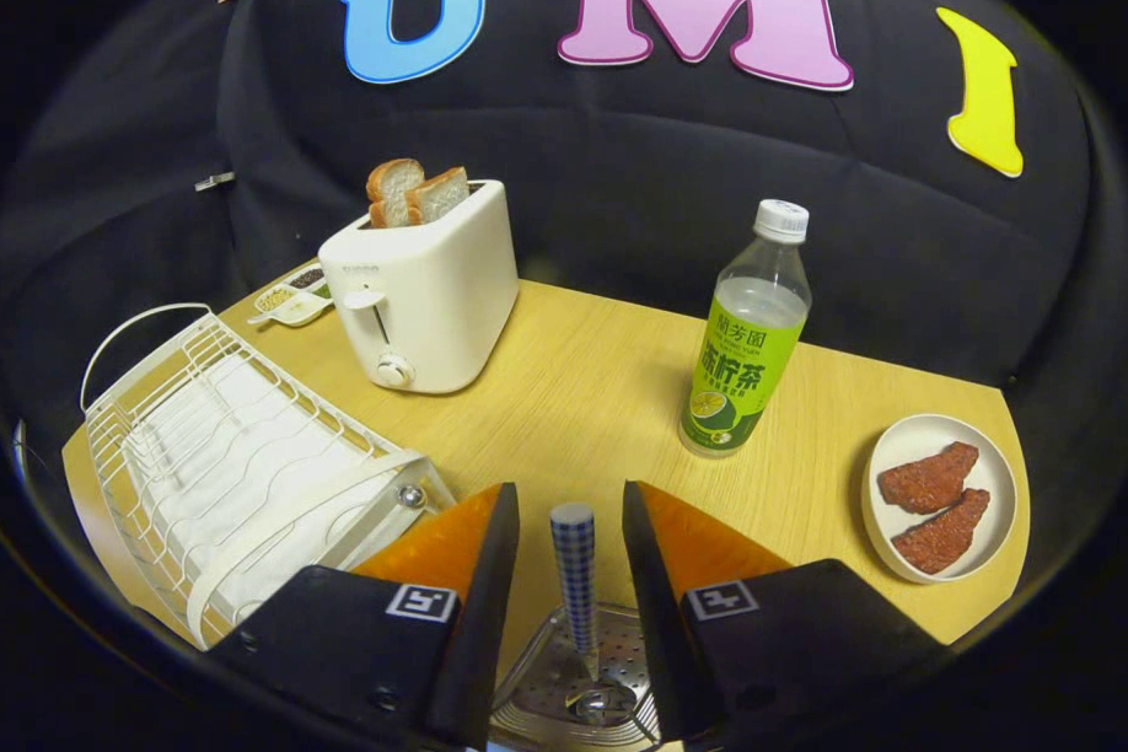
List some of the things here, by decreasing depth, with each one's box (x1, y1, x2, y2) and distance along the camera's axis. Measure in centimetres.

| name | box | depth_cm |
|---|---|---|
| white bowl | [251, 262, 333, 327] | 45.9 |
| bread slice | [407, 166, 469, 225] | 31.8 |
| bread slice | [366, 159, 425, 227] | 31.0 |
| white toaster | [318, 181, 519, 393] | 27.7 |
| green labeled bottle | [680, 199, 811, 457] | 19.9 |

